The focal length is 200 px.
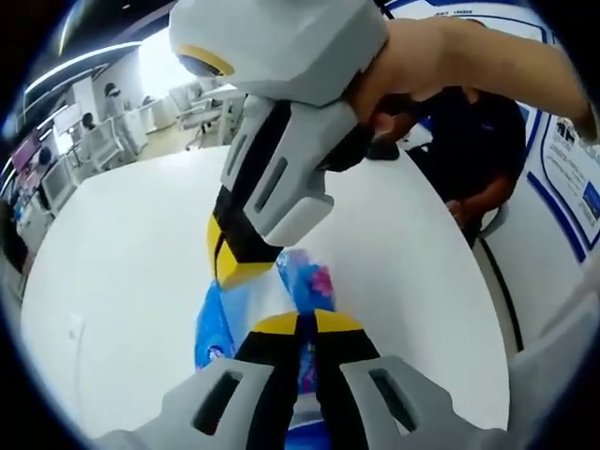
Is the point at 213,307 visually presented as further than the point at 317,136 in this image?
Yes

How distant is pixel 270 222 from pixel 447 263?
232 millimetres

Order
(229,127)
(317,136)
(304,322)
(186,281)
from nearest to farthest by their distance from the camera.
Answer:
(317,136) → (304,322) → (186,281) → (229,127)

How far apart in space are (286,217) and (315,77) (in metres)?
0.053

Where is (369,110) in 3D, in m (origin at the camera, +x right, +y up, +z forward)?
(0.024, 0.043, 0.064)

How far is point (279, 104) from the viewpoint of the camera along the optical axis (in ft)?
0.288

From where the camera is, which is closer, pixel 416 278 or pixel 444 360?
pixel 444 360

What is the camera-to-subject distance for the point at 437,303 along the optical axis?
16.7 cm

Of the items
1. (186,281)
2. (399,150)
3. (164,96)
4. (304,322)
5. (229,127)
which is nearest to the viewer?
(304,322)

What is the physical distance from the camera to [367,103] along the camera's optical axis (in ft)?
0.203

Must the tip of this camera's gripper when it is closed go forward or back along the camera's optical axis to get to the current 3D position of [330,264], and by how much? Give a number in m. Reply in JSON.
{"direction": "forward", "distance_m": 0.080}

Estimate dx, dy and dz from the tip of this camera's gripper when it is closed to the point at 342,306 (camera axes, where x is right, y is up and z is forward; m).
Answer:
(0.036, -0.027, 0.048)

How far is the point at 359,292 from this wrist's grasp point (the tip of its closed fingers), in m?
0.081

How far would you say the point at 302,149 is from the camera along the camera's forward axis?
70 millimetres

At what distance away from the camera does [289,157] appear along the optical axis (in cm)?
7.5

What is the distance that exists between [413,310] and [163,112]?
460.3cm

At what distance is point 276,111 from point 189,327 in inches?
7.72

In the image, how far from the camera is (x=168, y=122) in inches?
115.72

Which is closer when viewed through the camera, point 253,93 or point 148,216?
point 253,93

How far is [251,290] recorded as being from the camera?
0.182 metres

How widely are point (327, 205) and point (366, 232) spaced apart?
17.1cm

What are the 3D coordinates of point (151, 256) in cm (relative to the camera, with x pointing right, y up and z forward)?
(-20.7, -4.4, 20.0)

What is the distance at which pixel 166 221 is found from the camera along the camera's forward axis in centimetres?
24.4

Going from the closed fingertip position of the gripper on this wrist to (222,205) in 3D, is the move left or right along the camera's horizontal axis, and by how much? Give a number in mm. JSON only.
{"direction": "left", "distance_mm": 49}

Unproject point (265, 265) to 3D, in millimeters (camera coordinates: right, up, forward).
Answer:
(-23, -23, 106)

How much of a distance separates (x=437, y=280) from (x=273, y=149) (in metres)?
0.217

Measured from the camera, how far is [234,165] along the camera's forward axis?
0.349ft
